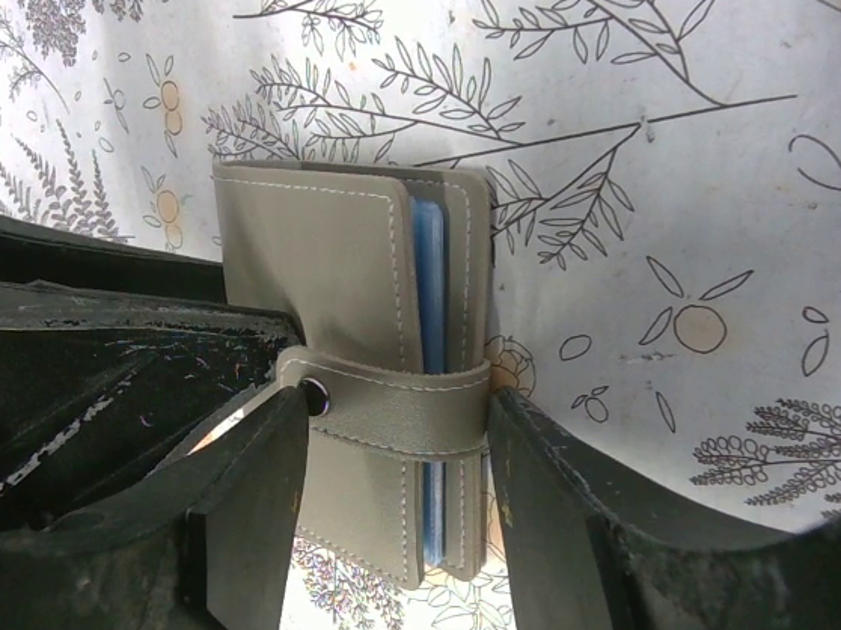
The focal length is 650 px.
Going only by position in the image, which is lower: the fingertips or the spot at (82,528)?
the spot at (82,528)

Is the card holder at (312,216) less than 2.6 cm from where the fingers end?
no

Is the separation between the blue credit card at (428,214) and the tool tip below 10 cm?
yes

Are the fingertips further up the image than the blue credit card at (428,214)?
no

